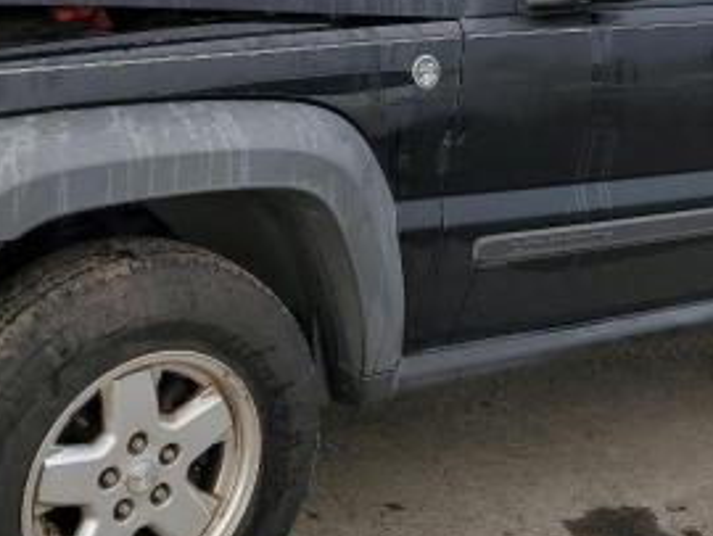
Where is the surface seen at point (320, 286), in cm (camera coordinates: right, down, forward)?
(-7, 4, 290)

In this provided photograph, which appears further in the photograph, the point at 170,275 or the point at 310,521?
the point at 310,521

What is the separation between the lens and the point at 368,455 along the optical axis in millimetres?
3863

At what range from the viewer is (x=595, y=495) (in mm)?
3770

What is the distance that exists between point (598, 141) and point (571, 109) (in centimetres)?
13

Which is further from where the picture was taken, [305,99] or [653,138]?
[653,138]

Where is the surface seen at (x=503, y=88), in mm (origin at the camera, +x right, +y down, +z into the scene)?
(315, -386, 3049)

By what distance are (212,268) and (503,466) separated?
1493 mm

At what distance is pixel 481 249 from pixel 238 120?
0.72 m

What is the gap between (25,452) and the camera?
2485 millimetres

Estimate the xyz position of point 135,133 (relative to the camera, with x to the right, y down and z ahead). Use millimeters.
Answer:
(-391, -239, 2515)

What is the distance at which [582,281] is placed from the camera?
11.0ft

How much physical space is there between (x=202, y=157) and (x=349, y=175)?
0.34 m

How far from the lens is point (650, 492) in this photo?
12.5ft

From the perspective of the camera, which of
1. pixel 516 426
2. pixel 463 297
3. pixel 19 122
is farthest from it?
pixel 516 426

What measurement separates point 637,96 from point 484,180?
47cm

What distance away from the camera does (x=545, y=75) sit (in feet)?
10.2

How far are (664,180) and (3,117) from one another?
167cm

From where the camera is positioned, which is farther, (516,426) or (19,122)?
(516,426)

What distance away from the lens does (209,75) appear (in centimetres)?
264

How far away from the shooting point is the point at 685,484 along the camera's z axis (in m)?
3.89

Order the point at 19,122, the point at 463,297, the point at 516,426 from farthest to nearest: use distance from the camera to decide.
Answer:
the point at 516,426
the point at 463,297
the point at 19,122

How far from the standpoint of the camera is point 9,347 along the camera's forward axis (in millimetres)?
2448
